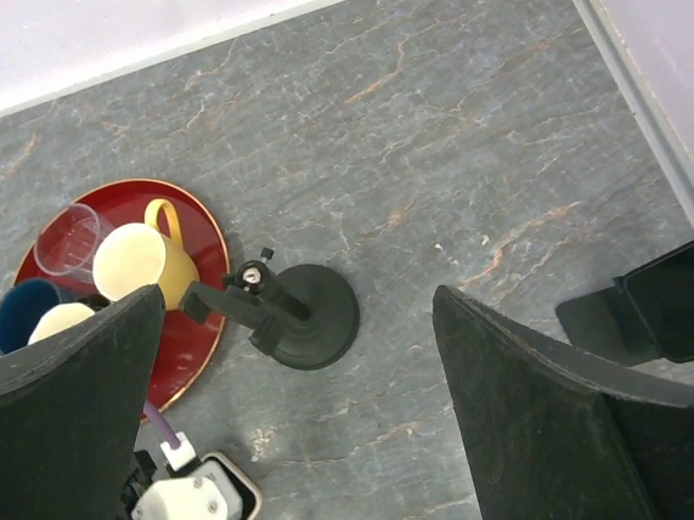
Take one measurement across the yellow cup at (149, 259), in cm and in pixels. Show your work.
Physical size ~ 9.2 cm
Edge pixels: (93, 280), (182, 247)
Size in pixels = sqrt((182 - 93)**2 + (280 - 247)**2) = 95 px
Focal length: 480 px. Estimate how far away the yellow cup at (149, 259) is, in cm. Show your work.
Distance = focal length * physical size / size in pixels = 480 * 9.2 / 95 = 46.5 cm
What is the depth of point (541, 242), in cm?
47.7
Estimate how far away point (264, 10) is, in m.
0.683
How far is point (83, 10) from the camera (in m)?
0.645
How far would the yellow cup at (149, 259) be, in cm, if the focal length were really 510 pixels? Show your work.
Distance = focal length * physical size / size in pixels = 510 * 9.2 / 95 = 49.4 cm
